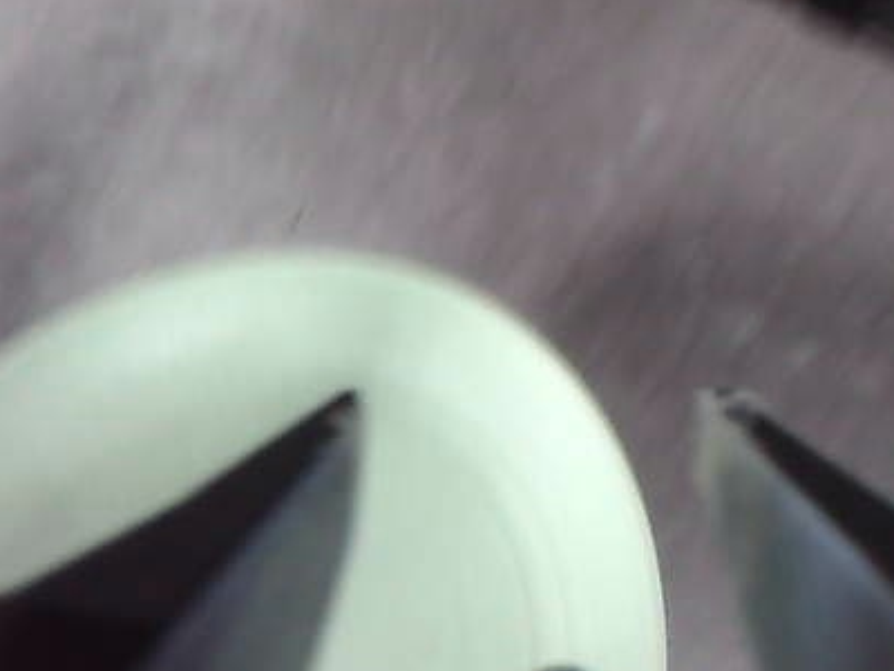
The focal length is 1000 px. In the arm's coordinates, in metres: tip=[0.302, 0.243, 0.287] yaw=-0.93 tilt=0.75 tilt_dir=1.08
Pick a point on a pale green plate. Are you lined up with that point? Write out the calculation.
Pale green plate: pixel (499, 564)
Going straight down, the gripper lands at: (809, 490)
Offset right in the picture ≈ -0.060 m
Offset up in the picture ≈ -0.024 m
Picture right, in the arm's axes = (cos(yaw), sin(yaw)) = (cos(-0.93), sin(-0.93)) = (0.598, -0.802)
Picture up, in the arm's axes = (-sin(yaw), cos(yaw)) = (0.802, 0.598)
Move = offset right · picture right + offset up · picture up = -0.060 · (0.598, -0.802) + (-0.024) · (0.802, 0.598) = (-0.055, 0.034) m
Target = tip + move = (0.302, 0.243) + (-0.055, 0.034) = (0.247, 0.277) m
Distance to move = √((-0.055)² + 0.034²) = 0.065 m
Lined up (within 0.02 m)? 0.065 ≥ 0.02, so no
